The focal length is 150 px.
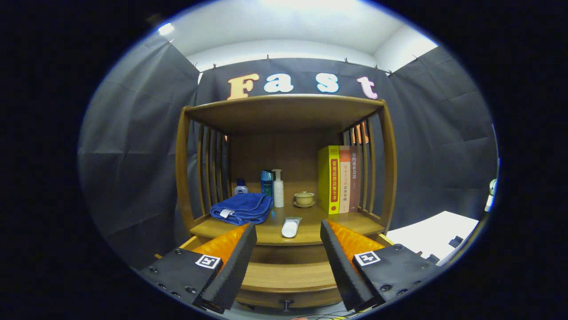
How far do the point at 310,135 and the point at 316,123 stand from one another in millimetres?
157

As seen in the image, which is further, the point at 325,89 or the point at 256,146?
the point at 325,89

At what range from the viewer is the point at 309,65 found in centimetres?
104.8

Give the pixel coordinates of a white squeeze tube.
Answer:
(291,226)

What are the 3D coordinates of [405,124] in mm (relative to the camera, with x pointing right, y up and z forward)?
(1099, 444, 963)

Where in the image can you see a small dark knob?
(286, 305)

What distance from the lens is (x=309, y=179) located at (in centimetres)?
63.3

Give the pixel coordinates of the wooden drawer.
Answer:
(288, 278)

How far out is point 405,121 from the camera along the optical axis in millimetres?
965

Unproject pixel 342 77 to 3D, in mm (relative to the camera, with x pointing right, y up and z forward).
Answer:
(520, 957, 1059)

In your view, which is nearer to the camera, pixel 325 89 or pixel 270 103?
pixel 270 103

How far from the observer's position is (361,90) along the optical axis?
1.059 metres

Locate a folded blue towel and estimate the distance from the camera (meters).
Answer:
(242,208), 0.439 meters

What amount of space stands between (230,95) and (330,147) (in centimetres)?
96.9

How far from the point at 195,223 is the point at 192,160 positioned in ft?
2.300

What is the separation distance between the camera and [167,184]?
2.117 ft

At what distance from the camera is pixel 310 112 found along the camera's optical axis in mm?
364

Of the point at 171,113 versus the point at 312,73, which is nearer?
the point at 171,113

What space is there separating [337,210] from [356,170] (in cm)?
18.8

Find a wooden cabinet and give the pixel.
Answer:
[284, 133]

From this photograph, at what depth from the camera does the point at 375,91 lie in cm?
105.1

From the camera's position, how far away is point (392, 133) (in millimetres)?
309

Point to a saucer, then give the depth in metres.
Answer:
(304,206), 0.599 metres
